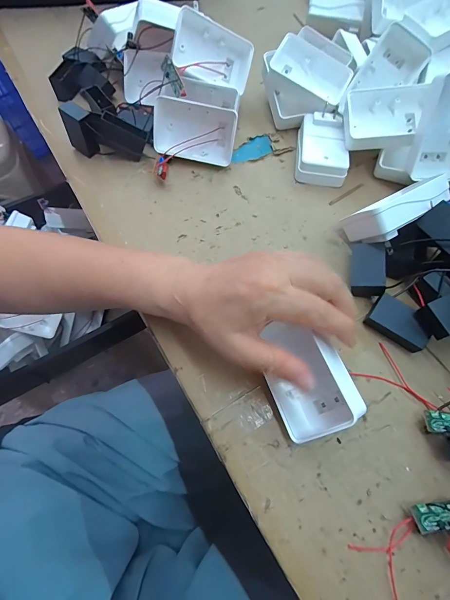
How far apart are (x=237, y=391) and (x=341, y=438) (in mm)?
86

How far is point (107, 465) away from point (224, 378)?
229mm

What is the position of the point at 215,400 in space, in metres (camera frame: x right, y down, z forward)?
(-0.007, 0.080, 0.246)

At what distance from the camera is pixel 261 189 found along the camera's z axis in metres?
0.347

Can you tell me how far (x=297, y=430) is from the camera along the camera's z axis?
22.6cm

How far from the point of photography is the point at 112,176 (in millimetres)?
352

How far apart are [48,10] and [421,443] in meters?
0.805

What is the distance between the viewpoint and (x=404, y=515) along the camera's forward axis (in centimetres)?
21.4

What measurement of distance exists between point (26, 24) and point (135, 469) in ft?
2.366

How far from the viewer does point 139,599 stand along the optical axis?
0.343 meters

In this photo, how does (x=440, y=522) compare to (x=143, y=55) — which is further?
(x=143, y=55)

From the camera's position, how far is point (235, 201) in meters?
0.337

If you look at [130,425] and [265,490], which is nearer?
[265,490]

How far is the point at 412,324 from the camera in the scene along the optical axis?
25.9 cm

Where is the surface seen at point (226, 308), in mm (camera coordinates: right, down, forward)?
(1, 5, 197)

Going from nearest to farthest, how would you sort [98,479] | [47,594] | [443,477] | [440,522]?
[440,522], [443,477], [47,594], [98,479]

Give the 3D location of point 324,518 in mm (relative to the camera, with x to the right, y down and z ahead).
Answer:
(69, 152, 214)

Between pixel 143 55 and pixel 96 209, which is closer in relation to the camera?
pixel 96 209

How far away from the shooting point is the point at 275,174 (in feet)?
1.174

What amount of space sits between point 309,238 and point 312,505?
233 mm

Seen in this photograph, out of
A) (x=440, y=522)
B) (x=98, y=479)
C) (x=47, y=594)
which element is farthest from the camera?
(x=98, y=479)

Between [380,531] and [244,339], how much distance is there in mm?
163

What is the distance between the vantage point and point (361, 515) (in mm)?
216
